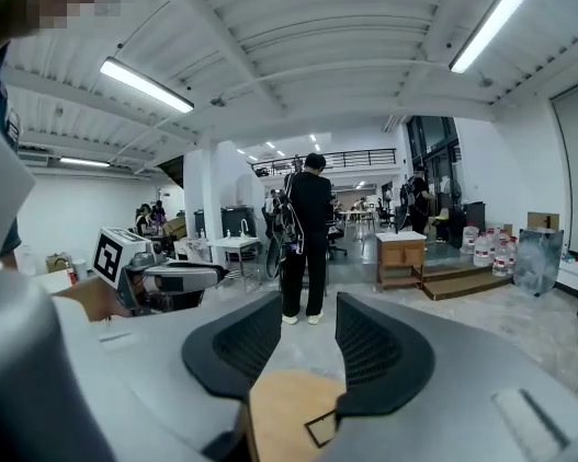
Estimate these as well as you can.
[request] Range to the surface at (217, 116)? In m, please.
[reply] The camera is separated from the surface at (217, 116) by 2.399 m.
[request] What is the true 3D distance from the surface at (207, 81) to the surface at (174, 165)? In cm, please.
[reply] The 3D distance between the surface at (207, 81) and the surface at (174, 165) comes to 321.6 cm.
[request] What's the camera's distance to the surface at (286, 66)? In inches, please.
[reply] The surface at (286, 66) appears at a camera distance of 54.1 in.
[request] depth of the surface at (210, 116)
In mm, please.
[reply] The estimated depth of the surface at (210, 116) from the camera is 2357 mm.
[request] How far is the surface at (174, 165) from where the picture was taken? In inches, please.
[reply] The camera is separated from the surface at (174, 165) by 154.9 in.
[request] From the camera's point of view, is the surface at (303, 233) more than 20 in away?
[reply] Yep
